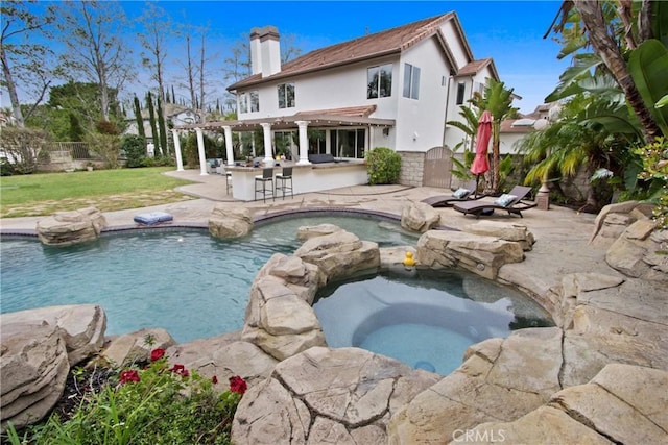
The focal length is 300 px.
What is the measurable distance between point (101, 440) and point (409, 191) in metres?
12.3

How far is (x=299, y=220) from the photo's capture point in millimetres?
9188

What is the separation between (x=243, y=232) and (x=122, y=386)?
5.71m

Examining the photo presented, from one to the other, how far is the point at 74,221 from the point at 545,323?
32.5ft

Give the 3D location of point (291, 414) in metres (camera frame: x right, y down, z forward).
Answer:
(-0.29, 1.30, 2.05)

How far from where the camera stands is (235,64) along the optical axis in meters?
30.7

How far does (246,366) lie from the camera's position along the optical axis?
2980mm

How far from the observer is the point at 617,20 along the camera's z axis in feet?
23.6

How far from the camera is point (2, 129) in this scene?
1727 centimetres

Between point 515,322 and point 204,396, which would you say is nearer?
point 204,396

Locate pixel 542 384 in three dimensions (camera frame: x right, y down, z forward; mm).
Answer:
(1409, 1095, 2051)

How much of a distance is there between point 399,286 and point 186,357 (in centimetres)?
354

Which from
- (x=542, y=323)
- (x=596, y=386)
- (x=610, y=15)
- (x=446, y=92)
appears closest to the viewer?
(x=596, y=386)

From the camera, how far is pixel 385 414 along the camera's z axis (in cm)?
206

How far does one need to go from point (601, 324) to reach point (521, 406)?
79.1 inches

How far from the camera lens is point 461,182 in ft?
41.4

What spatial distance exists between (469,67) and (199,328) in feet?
67.5

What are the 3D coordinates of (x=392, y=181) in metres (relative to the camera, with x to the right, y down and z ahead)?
(2.87, -1.98, 14.75)

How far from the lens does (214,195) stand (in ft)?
39.7

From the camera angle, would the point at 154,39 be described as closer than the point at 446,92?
No

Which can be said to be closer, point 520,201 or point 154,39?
point 520,201

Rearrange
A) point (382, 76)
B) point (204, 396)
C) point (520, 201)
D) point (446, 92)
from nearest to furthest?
point (204, 396)
point (520, 201)
point (382, 76)
point (446, 92)

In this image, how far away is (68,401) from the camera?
2508 millimetres
